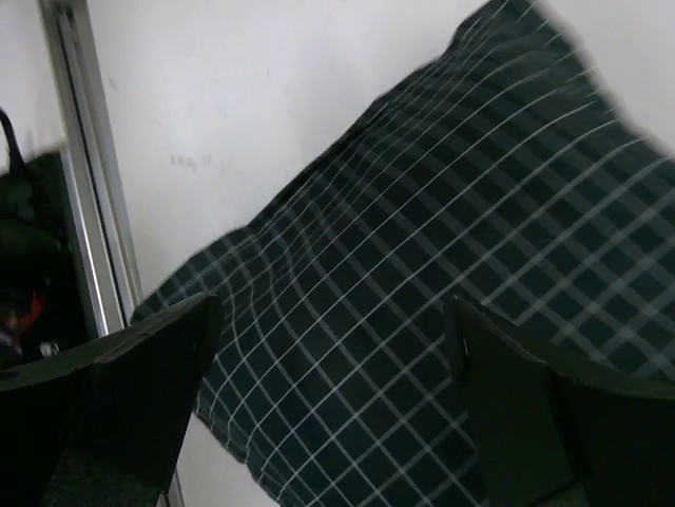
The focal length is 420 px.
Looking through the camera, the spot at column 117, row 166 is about 364 mm away.
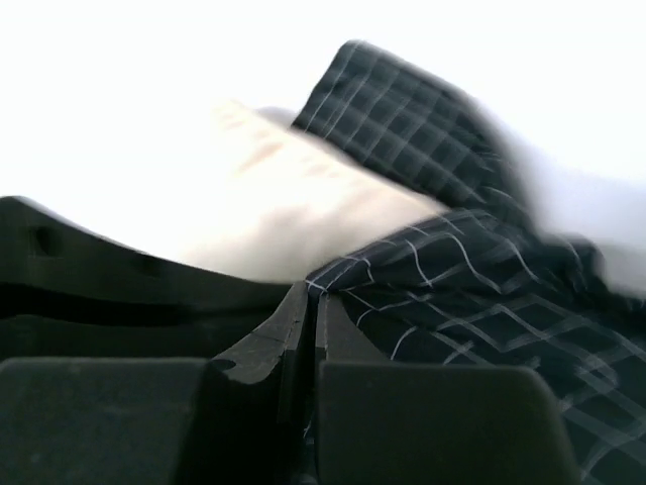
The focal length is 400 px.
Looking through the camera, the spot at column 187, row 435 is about 33 mm away.
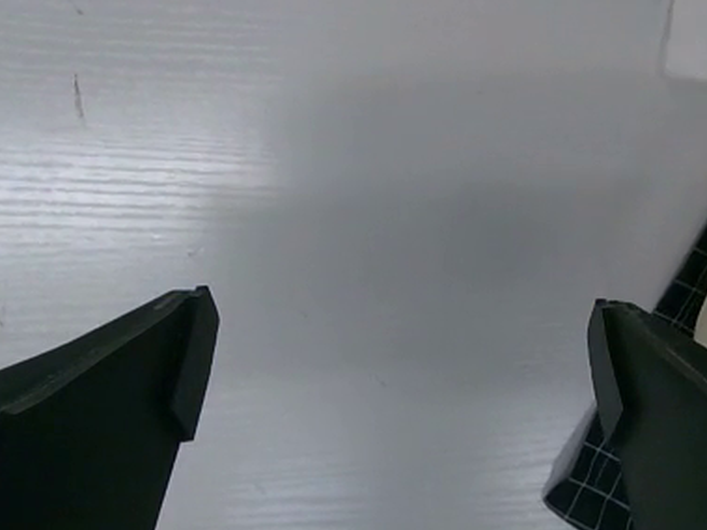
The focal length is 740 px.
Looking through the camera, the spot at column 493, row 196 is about 310 mm away.
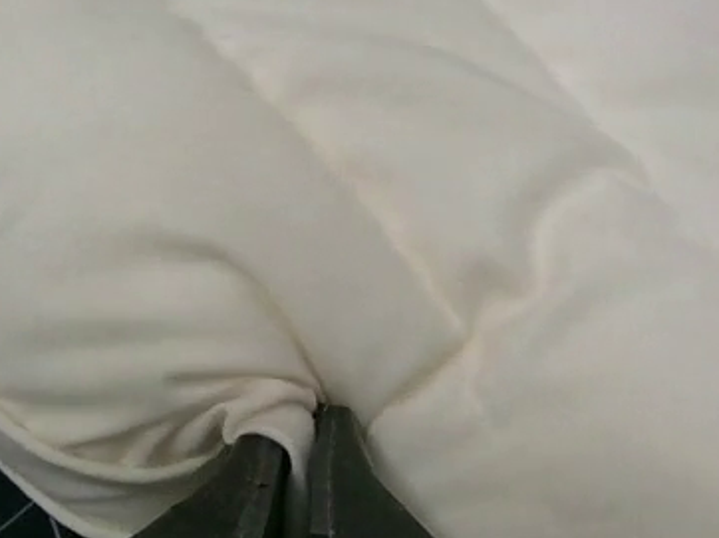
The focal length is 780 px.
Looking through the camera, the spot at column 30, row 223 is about 151 mm away.
